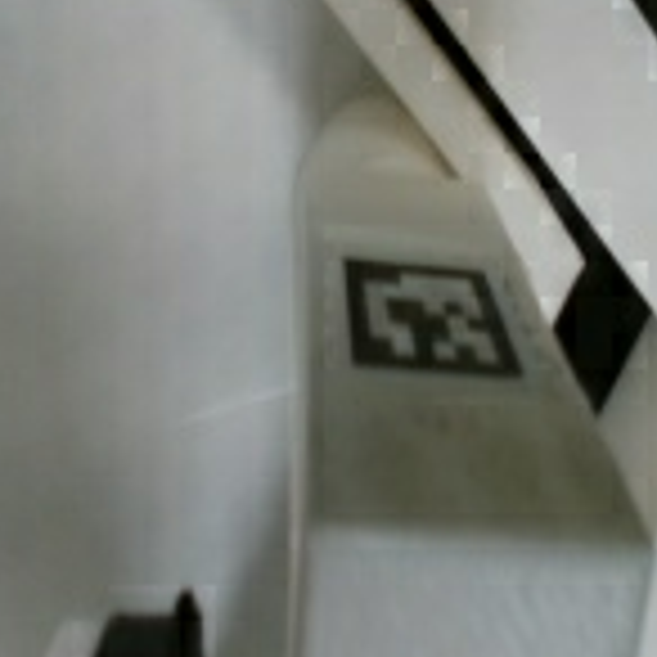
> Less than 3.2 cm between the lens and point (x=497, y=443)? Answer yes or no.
no
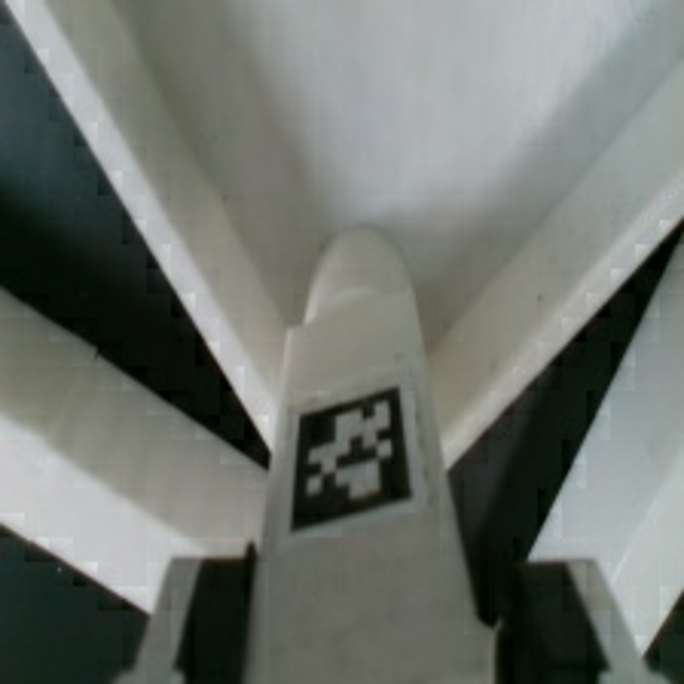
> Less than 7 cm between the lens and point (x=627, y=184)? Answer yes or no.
no
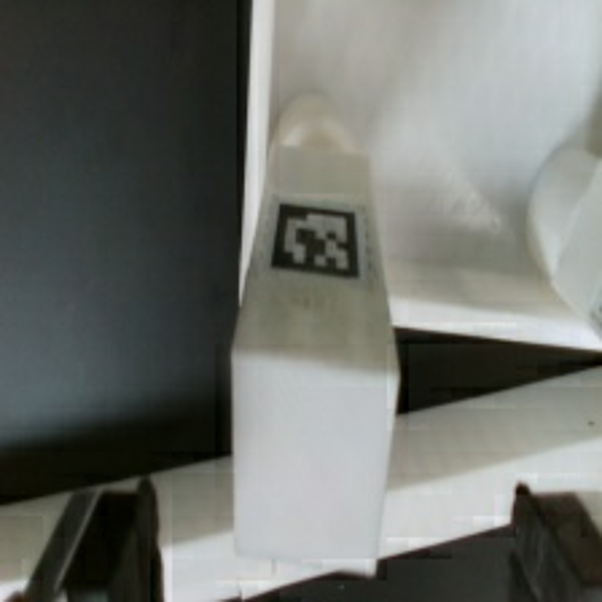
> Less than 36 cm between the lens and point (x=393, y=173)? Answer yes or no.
yes
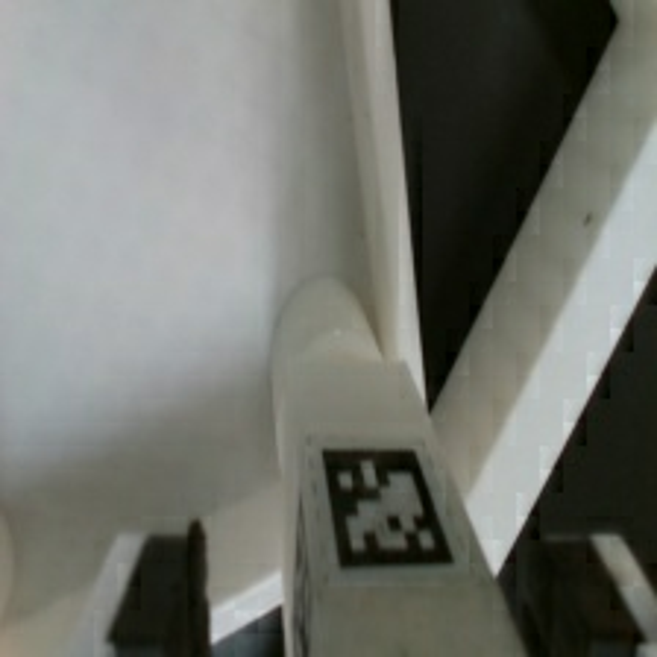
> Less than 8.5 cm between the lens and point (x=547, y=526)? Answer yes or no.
no
